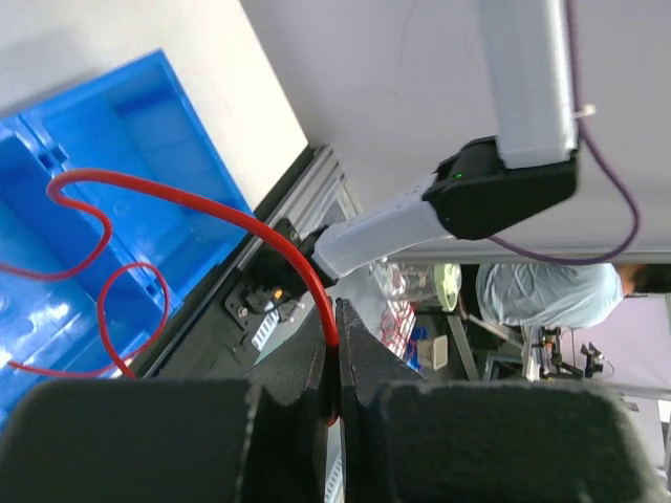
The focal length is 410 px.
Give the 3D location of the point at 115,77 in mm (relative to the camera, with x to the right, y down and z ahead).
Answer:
(-194, -158, 355)

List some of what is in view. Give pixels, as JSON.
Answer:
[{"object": "red cable", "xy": [209, 204]}]

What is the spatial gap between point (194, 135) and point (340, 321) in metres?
0.38

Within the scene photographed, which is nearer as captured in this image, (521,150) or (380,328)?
(521,150)

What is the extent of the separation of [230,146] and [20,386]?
393 mm

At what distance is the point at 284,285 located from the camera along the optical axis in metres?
0.60

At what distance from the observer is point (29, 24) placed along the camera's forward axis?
0.40 meters

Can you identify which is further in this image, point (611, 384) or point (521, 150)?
point (611, 384)

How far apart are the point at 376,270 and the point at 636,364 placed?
3.46 meters

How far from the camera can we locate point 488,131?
687mm

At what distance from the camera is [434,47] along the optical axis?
0.62m

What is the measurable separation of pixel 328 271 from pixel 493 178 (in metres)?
0.26

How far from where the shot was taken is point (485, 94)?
0.65 metres

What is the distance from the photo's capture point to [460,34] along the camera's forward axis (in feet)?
1.96

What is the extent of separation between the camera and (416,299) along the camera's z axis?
1060 mm

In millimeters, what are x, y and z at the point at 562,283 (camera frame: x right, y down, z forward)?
(1045, 119, 1906)

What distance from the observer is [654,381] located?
3.36 meters

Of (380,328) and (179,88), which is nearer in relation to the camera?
(179,88)
